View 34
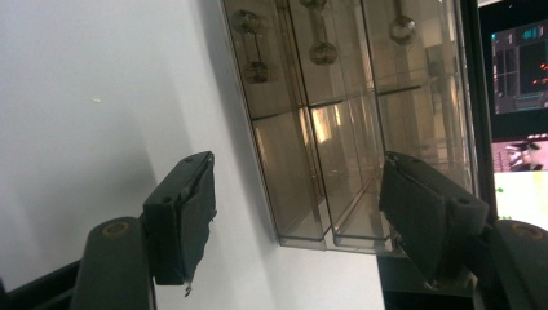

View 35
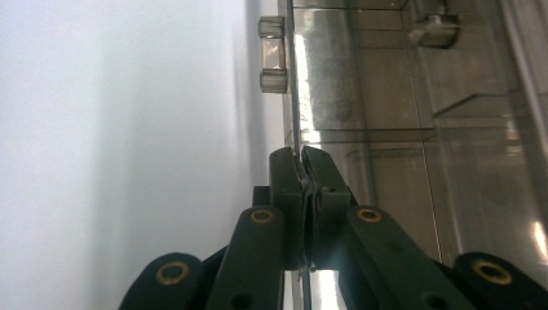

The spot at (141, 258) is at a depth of 5.7 inches.
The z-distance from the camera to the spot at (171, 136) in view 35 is 6.3 inches.
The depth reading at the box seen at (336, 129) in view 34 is 5.6 inches.
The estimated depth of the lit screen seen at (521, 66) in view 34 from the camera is 67.2 inches.
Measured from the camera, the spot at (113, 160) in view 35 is 6.0 inches away.
